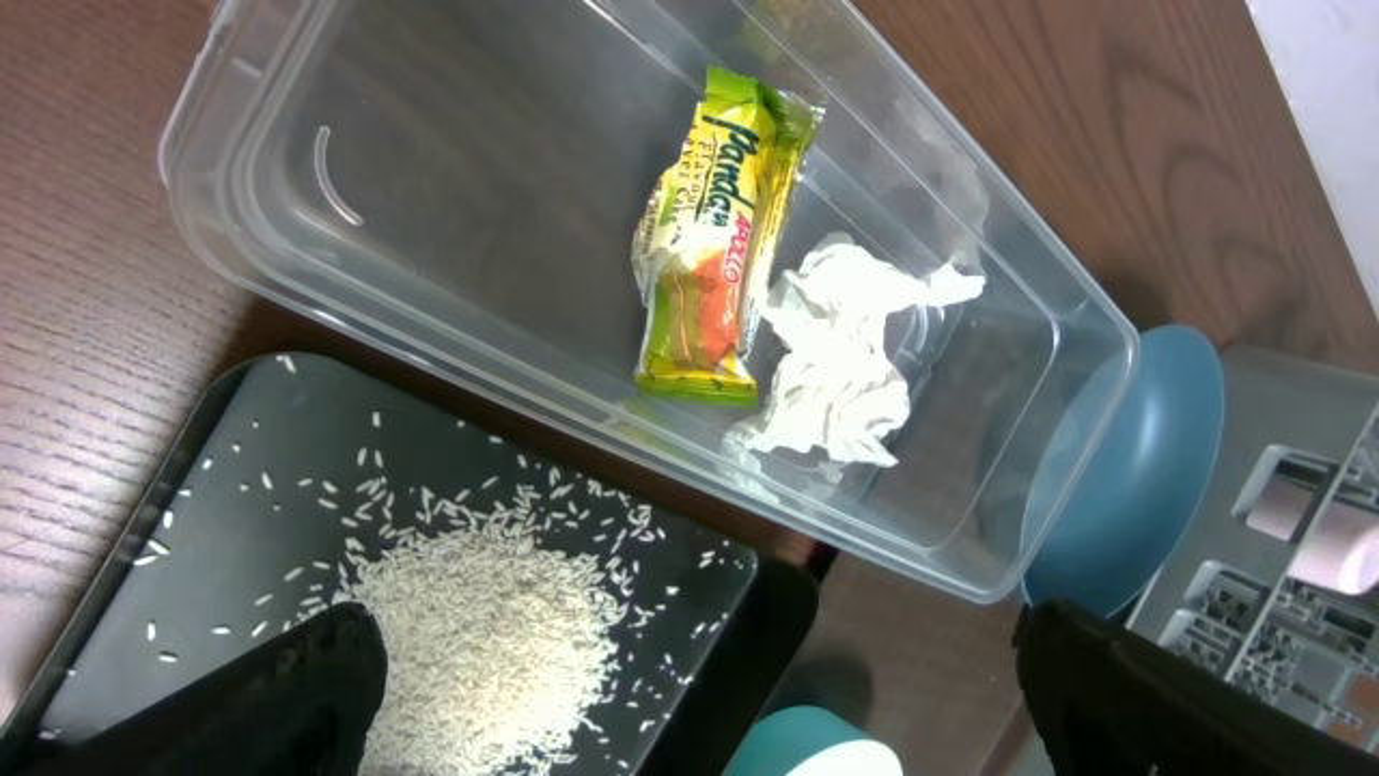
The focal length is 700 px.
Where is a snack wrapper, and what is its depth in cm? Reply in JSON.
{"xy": [712, 227], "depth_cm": 24.9}
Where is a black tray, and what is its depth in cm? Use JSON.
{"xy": [281, 421], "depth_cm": 23.7}
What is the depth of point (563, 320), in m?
0.276
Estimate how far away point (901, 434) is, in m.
0.366
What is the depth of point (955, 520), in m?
0.317
